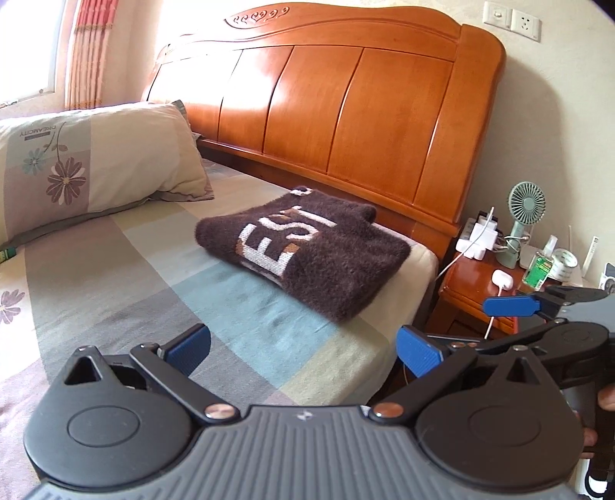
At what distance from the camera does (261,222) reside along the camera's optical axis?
0.481 m

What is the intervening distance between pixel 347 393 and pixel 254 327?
17.0 cm

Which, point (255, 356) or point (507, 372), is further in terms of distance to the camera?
point (255, 356)

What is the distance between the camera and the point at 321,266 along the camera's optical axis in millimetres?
408

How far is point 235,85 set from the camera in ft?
2.995

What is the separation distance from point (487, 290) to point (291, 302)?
1.345 feet

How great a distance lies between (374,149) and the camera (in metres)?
0.667

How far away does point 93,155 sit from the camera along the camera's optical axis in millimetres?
531

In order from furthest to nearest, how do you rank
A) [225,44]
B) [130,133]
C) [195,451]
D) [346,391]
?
[225,44], [130,133], [346,391], [195,451]

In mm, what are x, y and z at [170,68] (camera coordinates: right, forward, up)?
(-756, 1211, 1072)

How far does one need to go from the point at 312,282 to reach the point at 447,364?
12.79 inches

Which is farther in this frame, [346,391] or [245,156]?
[245,156]

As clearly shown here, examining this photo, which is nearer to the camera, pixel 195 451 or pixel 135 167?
pixel 195 451

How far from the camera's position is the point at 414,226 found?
25.57 inches

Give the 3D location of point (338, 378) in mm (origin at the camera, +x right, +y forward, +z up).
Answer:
(47, 370, -165)

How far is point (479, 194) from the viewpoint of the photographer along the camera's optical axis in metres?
0.687

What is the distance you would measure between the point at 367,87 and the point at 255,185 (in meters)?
0.453

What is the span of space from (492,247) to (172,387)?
0.674 meters

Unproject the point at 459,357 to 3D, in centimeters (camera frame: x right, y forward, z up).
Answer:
(5.6, 8.8, -3.6)

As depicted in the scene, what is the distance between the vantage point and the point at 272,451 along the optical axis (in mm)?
50

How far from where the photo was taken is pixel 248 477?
42 millimetres

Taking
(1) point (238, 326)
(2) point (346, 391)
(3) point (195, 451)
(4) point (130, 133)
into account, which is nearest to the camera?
(3) point (195, 451)

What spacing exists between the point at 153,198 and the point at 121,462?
781mm
